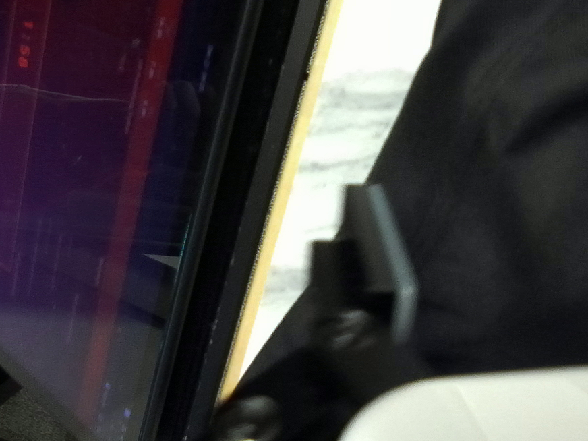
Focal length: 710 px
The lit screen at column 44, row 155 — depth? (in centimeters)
Maybe 30.0cm.
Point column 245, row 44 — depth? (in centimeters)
Maybe 23.6cm.
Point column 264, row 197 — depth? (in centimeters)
Maybe 26.2cm.
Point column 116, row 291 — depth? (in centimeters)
Maybe 28.1cm.
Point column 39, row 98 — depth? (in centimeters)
Maybe 29.7cm.
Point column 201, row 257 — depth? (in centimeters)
Maybe 27.3cm.
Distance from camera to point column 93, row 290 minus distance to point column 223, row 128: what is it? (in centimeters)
Approximately 4.6cm.
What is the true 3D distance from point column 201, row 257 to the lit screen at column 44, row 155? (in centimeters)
roughly 8.8cm
